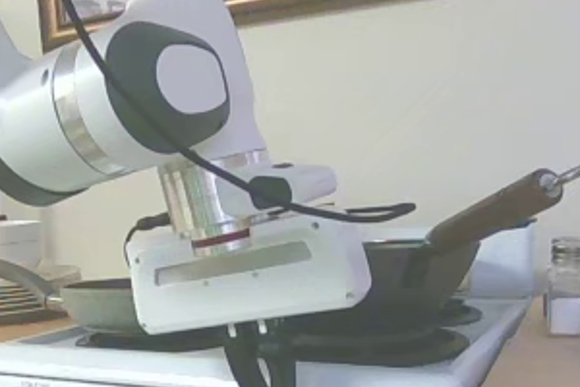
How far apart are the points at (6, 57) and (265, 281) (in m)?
0.244
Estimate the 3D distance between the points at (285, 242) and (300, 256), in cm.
1.5
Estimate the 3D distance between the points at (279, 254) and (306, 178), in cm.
6.3
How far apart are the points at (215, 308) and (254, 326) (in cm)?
3.3
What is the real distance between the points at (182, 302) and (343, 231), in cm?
14.8
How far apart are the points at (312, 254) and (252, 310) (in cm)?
6.9
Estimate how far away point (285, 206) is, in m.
0.537
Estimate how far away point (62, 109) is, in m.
0.485
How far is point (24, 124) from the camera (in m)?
0.506
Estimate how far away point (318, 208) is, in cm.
54.3
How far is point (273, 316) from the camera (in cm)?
58.7
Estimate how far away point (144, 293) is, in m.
0.635
